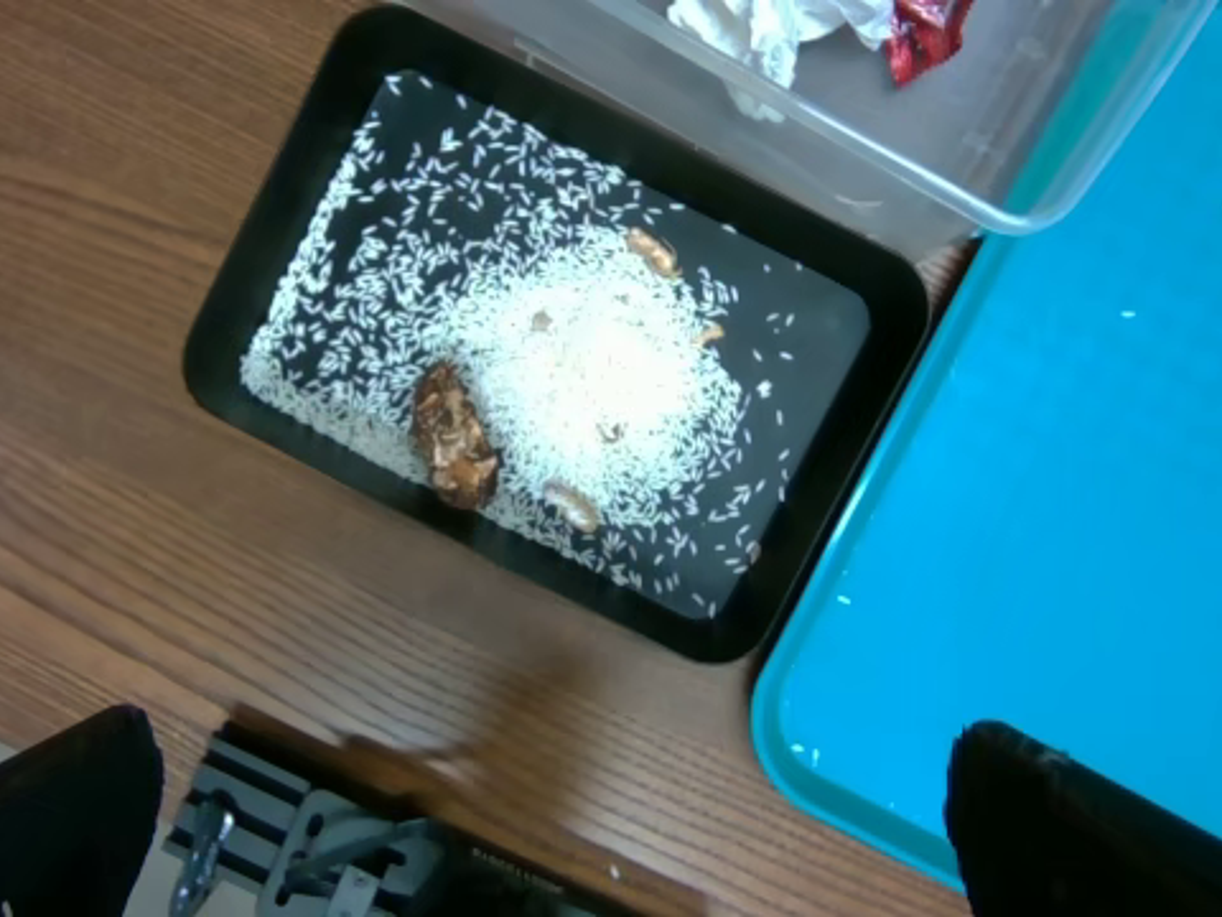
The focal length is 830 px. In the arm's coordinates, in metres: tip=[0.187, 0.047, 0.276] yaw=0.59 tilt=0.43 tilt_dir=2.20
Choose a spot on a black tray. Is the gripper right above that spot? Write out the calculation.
Black tray: at (859, 301)
Where the gripper would land: (566, 520)
Offset right in the picture ≈ 0.130 m
Offset up in the picture ≈ 0.099 m
Picture right, in the arm's axes = (cos(yaw), sin(yaw)) = (cos(0.59), sin(0.59)) = (0.831, 0.556)
Picture up, in the arm's axes = (-sin(yaw), cos(yaw)) = (-0.556, 0.831)
Move = offset right * picture right + offset up * picture up = 0.130 * (0.831, 0.556) + 0.099 * (-0.556, 0.831) = (0.053, 0.155) m
Goal = tip + move = (0.187, 0.047) + (0.053, 0.155) = (0.240, 0.202) m
Length of the move = sqrt(0.053^2 + 0.155^2) = 0.164 m
Lined up (within 0.02 m)? 0.164 >= 0.02, so no
